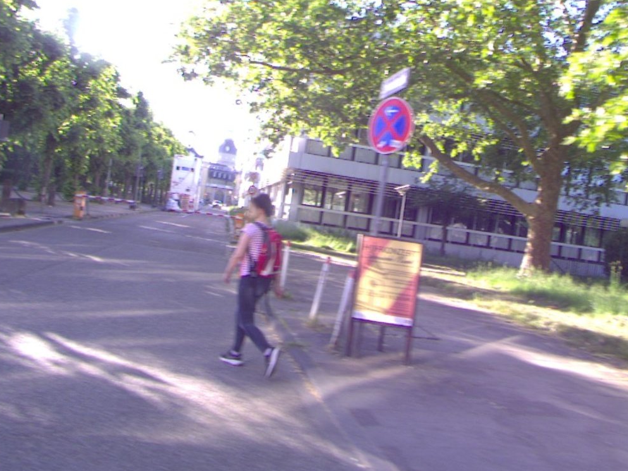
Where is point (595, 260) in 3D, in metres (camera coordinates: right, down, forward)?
(17.64, 1.51, 37.89)

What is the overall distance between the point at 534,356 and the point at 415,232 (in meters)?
28.1

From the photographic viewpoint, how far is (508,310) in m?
12.4

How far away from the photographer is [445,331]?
9.12 metres

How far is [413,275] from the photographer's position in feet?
21.4

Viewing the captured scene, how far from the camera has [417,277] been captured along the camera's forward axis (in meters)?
6.52

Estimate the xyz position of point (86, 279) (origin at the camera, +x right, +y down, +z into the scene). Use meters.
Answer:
(-3.62, 0.67, 10.34)

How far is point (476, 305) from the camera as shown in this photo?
13.3 m

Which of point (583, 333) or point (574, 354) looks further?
point (583, 333)

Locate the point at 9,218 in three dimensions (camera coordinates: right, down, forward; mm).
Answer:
(-9579, -526, 20534)

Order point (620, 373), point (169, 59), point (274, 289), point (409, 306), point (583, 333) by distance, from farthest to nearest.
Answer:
point (169, 59) > point (583, 333) > point (620, 373) > point (409, 306) > point (274, 289)

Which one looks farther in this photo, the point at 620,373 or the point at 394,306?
the point at 620,373

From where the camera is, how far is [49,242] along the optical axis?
52.0ft

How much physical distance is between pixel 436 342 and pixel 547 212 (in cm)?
1316

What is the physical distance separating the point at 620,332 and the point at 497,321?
2075 mm

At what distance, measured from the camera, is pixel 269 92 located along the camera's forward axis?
23039mm

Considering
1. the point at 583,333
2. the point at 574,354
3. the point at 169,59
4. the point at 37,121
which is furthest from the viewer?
the point at 37,121

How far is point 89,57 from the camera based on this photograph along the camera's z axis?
3444 cm

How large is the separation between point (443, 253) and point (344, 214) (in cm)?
602

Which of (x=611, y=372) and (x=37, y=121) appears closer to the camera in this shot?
(x=611, y=372)

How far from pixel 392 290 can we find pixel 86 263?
769 centimetres

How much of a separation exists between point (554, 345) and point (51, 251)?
33.8 feet

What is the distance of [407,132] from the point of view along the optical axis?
6451 mm
